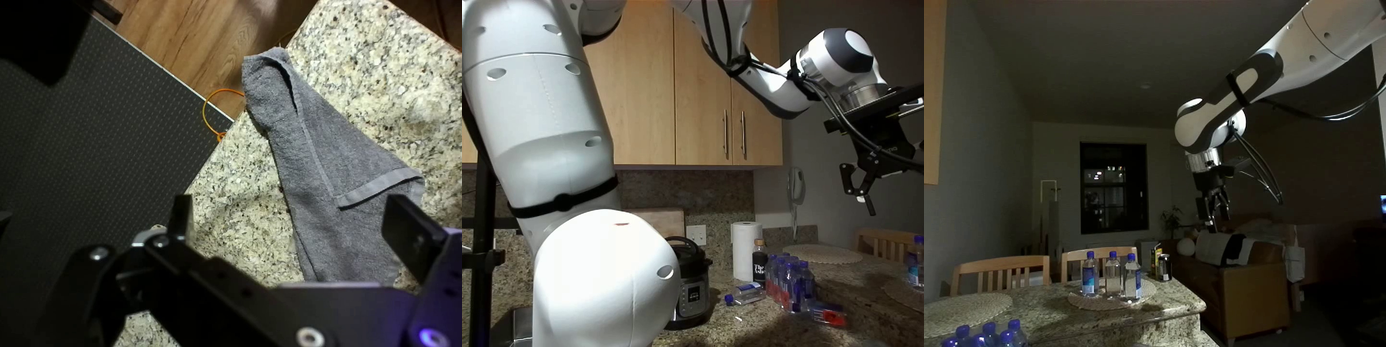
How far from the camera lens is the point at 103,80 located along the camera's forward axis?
156.4 cm

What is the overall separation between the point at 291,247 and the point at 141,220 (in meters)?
1.215

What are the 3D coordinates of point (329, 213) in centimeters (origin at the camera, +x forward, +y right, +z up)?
(54.6, 15.2, -6.2)

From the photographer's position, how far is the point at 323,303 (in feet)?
0.296

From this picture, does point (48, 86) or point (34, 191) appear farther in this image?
point (34, 191)

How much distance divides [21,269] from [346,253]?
6.670ft

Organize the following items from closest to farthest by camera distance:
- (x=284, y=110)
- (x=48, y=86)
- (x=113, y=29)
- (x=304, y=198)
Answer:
(x=284, y=110) → (x=304, y=198) → (x=113, y=29) → (x=48, y=86)

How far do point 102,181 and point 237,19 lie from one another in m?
0.972

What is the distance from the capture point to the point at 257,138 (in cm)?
60.3

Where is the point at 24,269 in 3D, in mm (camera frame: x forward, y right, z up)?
(1994, -1182, -546)

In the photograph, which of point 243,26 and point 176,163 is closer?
point 243,26

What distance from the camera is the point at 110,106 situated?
1.590m

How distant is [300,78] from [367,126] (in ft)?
0.441

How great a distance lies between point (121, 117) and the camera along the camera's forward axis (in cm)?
159.2

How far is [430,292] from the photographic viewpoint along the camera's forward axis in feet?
0.282

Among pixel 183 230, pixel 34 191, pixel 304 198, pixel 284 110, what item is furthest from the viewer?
pixel 34 191

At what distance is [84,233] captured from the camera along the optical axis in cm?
182.4

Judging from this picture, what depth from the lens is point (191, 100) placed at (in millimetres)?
1498

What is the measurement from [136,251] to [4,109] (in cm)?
197.2

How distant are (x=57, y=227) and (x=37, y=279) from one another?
0.390 meters

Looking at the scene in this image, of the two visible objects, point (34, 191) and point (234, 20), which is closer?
point (234, 20)

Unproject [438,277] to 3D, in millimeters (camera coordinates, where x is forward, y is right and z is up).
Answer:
(92, 54, -27)

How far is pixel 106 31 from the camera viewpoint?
4.925 ft
